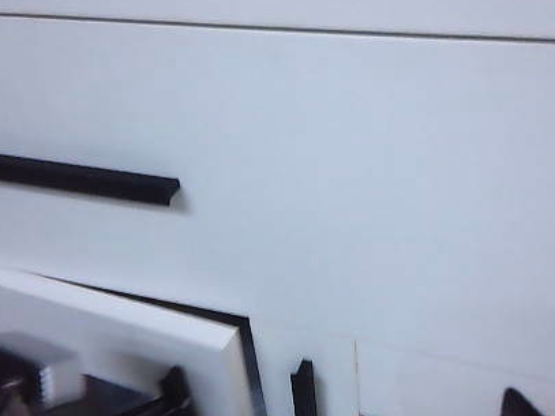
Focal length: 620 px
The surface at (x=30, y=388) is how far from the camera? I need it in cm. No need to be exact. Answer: 30 cm
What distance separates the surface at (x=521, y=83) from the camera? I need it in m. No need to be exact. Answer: 0.24 m
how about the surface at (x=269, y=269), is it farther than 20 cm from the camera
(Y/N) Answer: Y
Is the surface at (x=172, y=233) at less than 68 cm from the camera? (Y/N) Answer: Y
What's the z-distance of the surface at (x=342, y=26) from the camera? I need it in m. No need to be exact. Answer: 0.26 m
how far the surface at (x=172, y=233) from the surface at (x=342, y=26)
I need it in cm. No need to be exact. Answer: 17 cm
